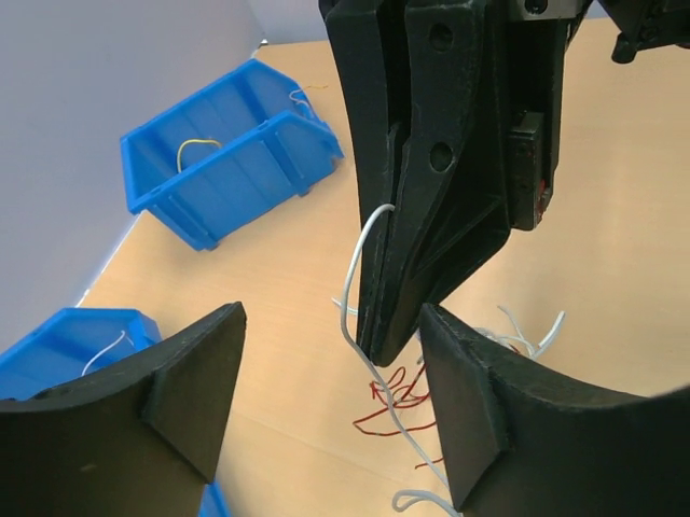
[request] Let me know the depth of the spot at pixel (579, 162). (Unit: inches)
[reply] around 17.0 inches
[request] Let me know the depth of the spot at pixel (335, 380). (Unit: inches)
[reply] around 15.4 inches
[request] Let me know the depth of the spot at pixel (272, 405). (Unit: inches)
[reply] around 15.7 inches
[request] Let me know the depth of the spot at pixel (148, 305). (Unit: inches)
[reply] around 20.5 inches
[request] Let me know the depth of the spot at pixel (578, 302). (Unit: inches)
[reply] around 14.1 inches
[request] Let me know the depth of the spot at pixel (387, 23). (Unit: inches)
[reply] around 4.8 inches
